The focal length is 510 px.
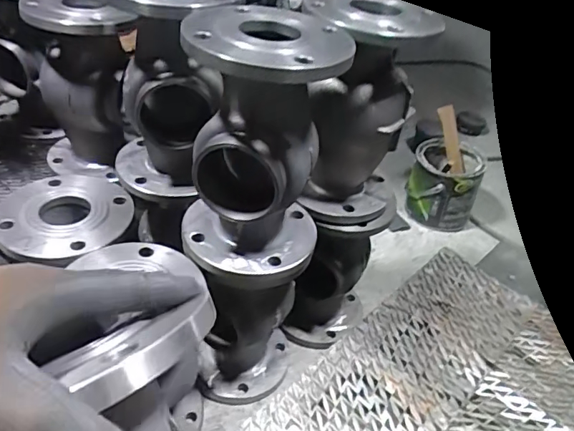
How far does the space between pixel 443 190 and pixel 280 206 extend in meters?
0.68

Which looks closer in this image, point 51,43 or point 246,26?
point 246,26

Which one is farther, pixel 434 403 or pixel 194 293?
pixel 434 403

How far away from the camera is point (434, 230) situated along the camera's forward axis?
4.114 ft

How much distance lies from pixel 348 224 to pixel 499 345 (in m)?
0.27

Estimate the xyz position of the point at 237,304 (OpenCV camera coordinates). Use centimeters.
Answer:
(-6.5, 11.9, 67.7)

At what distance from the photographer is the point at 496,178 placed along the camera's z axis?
4.680 ft

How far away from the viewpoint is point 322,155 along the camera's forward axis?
26.67 inches

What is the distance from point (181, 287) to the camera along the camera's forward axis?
0.993 ft

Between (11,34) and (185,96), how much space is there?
0.42 m

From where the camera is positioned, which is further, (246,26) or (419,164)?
(419,164)

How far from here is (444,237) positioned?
1254mm

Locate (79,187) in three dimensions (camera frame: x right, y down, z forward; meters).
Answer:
(-0.297, -0.041, 0.728)

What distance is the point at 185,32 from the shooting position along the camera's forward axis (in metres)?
0.52

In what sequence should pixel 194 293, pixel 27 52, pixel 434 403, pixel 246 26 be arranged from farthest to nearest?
pixel 27 52 > pixel 434 403 > pixel 246 26 > pixel 194 293

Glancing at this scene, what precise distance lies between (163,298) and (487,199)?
1245 millimetres

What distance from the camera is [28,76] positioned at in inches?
34.78

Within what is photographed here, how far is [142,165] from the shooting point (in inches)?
30.28

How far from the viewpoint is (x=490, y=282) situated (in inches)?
31.74

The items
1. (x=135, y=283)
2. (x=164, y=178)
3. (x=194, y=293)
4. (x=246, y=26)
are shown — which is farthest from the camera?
(x=164, y=178)

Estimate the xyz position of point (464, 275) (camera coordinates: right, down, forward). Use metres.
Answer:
(0.282, 0.096, 0.810)

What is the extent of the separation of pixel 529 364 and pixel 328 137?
41.1 cm

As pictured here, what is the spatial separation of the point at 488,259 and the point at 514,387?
0.55 metres
